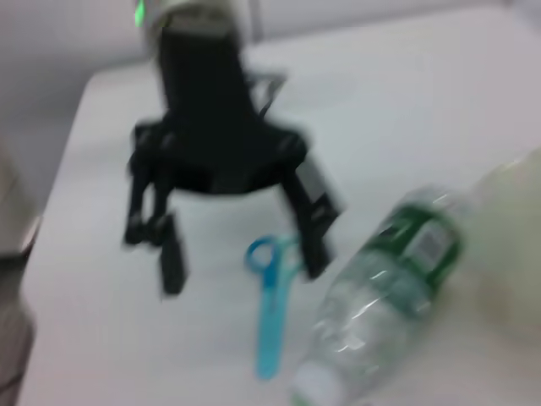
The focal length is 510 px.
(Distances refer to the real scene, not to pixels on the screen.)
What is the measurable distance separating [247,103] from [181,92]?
3.5 cm

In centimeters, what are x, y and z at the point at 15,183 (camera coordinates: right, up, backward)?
(-74.8, 5.8, -148.4)

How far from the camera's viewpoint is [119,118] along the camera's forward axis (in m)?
0.61

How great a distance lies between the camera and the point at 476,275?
0.38 m

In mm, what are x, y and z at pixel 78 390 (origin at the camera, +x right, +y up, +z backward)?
(-132, -125, -346)

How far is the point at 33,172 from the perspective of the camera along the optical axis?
2.652ft

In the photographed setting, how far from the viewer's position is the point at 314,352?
29.9cm

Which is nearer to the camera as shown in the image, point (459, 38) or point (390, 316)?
point (390, 316)

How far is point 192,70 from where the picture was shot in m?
0.28

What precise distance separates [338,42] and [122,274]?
0.44 metres

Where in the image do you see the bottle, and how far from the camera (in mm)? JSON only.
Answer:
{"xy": [379, 296], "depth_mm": 312}

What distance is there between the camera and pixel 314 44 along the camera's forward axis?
69.5 cm

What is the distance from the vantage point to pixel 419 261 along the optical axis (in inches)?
12.68

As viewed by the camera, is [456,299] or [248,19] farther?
[248,19]

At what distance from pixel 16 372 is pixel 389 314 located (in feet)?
4.21

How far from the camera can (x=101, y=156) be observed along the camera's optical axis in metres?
0.55

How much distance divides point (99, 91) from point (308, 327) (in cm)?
45.7

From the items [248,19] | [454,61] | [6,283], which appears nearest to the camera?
[454,61]
